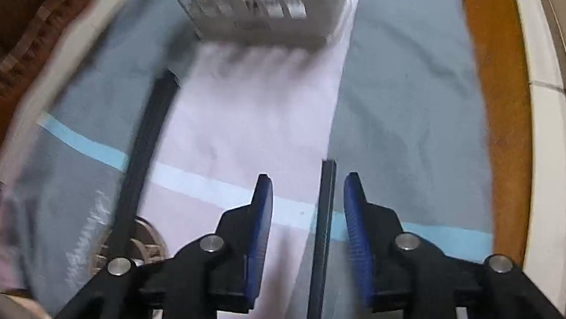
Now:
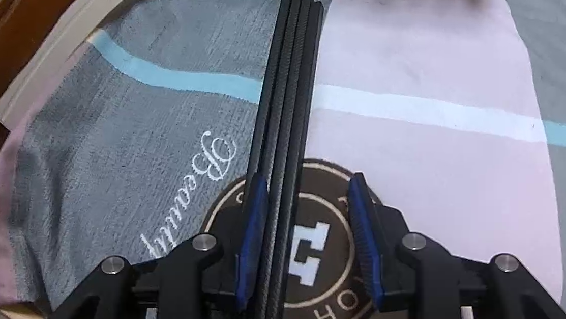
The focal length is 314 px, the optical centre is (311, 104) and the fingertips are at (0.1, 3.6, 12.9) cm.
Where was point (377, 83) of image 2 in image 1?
[188, 162]
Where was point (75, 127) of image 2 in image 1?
[38, 182]
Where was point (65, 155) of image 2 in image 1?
[35, 201]
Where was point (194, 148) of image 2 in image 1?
[94, 201]
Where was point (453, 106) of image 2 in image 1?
[231, 188]
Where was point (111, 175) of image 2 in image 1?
[58, 214]
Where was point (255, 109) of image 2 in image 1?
[123, 177]
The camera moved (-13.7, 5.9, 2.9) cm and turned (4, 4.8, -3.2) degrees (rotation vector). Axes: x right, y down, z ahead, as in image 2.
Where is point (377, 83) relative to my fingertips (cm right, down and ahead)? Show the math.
Match in image 1: (188, 162)
Lens distortion: small
Corrected for the turn = (188, 162) rotated by (-4, -4.8, 3.2) degrees = (150, 180)
Disparity in x = 150 - 377 = -227 px
Pixels from centre = 150 - 311 = -161 px
Depth = (focal length · move right - pixels from centre · move ahead) / disparity = (314 · (-13.7) - (-161) · 2.9) / (-227) = (-4301.8 - (-466.9)) / (-227) = -3834.9 / (-227) = 16.9 cm
Right of the camera = (x - centre x) · depth / focal length = (377 - 311) · 16.9 / 314 = 3.6 cm
Down from the camera = (y - centre y) · depth / focal length = (83 - 104) · 16.9 / 314 = -1.1 cm
Offset = (right, down, depth) - fingertips = (3.6, -1.1, 16.9) - (0.1, 3.6, 12.9) = (3.5, -4.7, 4.0) cm
Is that point where the fingertips would close? no
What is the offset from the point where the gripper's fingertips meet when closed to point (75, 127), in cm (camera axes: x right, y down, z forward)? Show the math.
Match in image 1: (38, 182)
Lens distortion: too large to triangulate
Depth by eye ≈ 14.8 cm
Right of the camera ≈ -14.1 cm
Down from the camera ≈ 1.3 cm
Offset = (right, down, depth) - fingertips = (-14.1, 1.3, 14.8) - (0.1, 3.6, 12.9) = (-14.2, -2.3, 1.9) cm
Is that point where the fingertips would close? no
